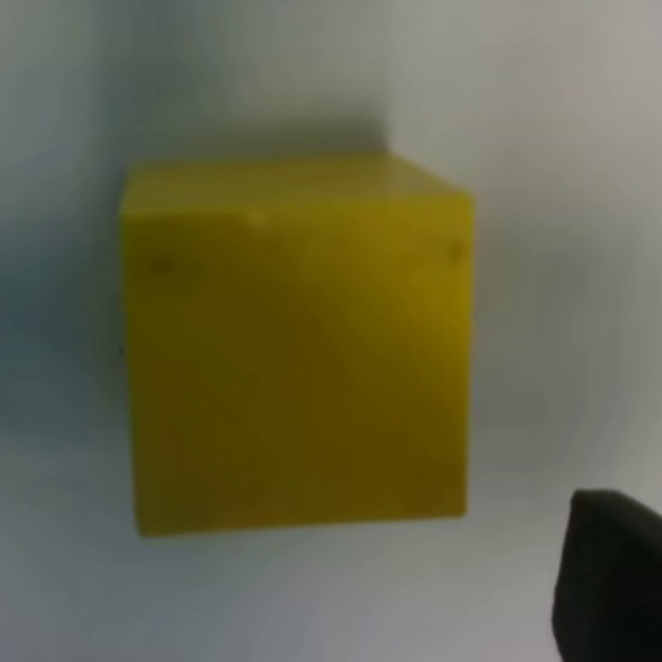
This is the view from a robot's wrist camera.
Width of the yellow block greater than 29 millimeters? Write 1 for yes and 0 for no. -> 1
